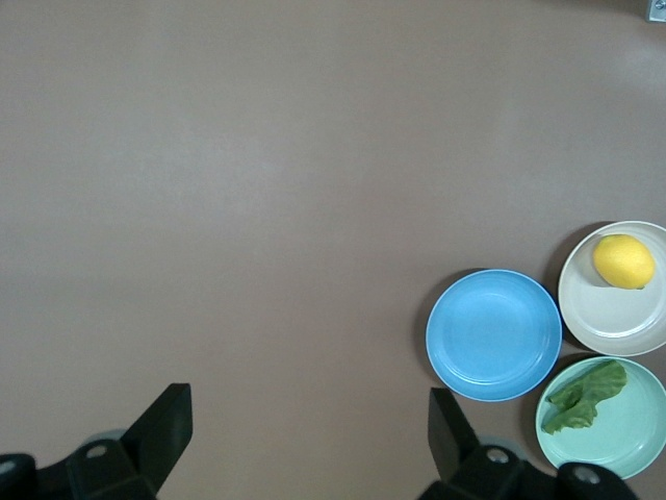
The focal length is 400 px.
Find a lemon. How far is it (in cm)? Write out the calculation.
Pixel: (623, 260)
Opposite edges: (623, 234), (623, 289)
Apparent span = 289 - 234 = 55 px
Physical span ≈ 7.4 cm
Distance from the camera = focal length * physical span / apparent span = 400 * 7.4 / 55 = 53.8 cm
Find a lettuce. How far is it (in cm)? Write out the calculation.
Pixel: (588, 396)
Opposite edges: (542, 429), (626, 373)
Apparent span = sqrt((626 - 542)^2 + (429 - 373)^2) = 101 px
Physical span ≈ 14.9 cm
Distance from the camera = focal length * physical span / apparent span = 400 * 14.9 / 101 = 59.0 cm
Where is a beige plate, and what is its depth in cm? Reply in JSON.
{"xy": [614, 317], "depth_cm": 59.9}
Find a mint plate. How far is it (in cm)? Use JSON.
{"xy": [625, 442], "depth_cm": 61.9}
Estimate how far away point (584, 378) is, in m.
0.60
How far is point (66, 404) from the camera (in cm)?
63.1
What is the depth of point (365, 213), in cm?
59.6
